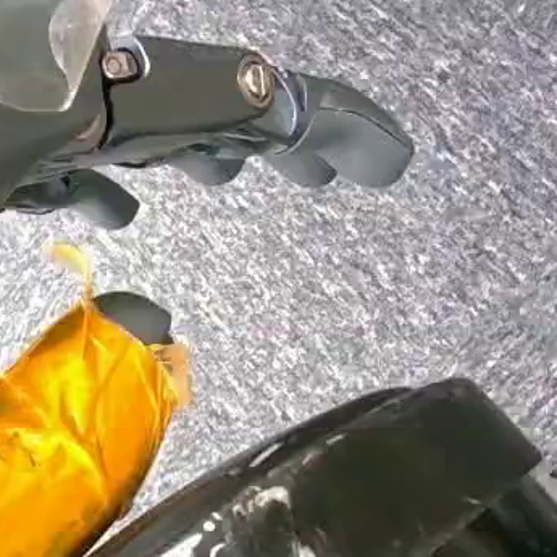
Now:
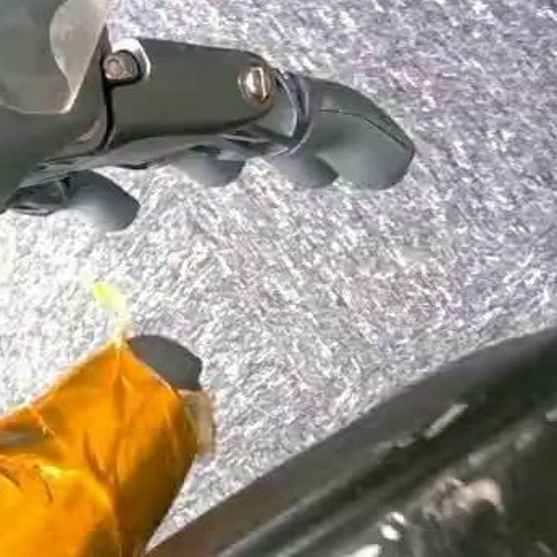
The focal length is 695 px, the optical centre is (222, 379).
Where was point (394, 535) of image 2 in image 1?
[212, 527]
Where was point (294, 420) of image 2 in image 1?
hidden
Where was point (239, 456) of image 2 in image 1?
out of view
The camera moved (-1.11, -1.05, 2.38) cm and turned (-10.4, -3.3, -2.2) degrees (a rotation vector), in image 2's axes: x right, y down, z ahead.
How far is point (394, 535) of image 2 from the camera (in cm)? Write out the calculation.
In image 1: (212, 527)
Lens distortion: small
Corrected for the turn = (212, 527) rotated by (10.4, 3.3, 2.2) degrees = (249, 399)
Parallax in x = 249 − 394 = -145 px
Pixels from centre = 249 − 222 = 27 px
Depth = (focal length × move right − pixels from centre × move ahead) / parallax = (695 × (-1.11) − 27 × 2.38) / (-145) = (-771.45 − 64.26) / (-145) = -835.71 / (-145) = 5.8 cm
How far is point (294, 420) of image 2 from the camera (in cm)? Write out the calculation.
In image 1: hidden, so can't triangulate
Depth ≈ 78.2 cm
